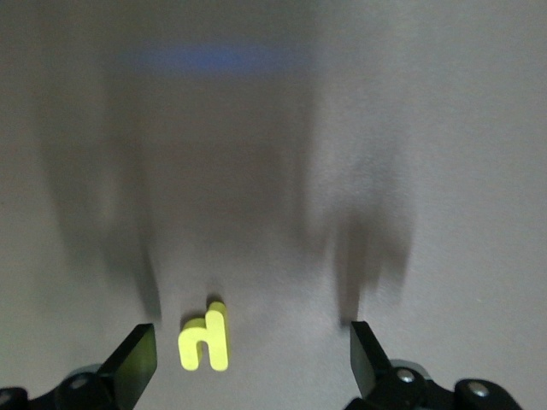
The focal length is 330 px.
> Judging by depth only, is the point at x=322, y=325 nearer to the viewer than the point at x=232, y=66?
no
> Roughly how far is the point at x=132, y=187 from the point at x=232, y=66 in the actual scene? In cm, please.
approx. 6.6 cm
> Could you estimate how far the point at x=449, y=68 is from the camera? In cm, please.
approx. 12.3 cm
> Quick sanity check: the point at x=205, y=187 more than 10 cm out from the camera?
yes
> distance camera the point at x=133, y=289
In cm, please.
approx. 15.6 cm
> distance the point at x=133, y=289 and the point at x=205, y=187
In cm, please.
approx. 6.2 cm
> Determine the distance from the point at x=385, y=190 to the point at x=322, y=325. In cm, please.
approx. 6.9 cm
